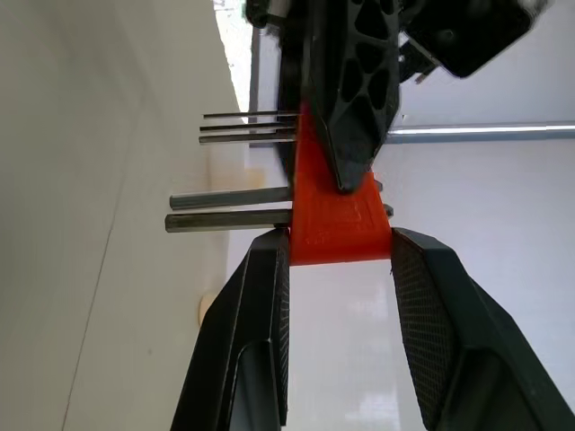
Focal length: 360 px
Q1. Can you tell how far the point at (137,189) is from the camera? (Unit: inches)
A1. Roughly 14.5 inches from the viewpoint.

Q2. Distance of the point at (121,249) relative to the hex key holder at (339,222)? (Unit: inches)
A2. ~11.5 inches

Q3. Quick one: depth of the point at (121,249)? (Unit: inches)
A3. It's roughly 13.1 inches from the lens.

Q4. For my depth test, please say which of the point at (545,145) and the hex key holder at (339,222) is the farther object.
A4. The point at (545,145) is the farther one.

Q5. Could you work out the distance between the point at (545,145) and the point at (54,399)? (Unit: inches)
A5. Close to 45.0 inches.

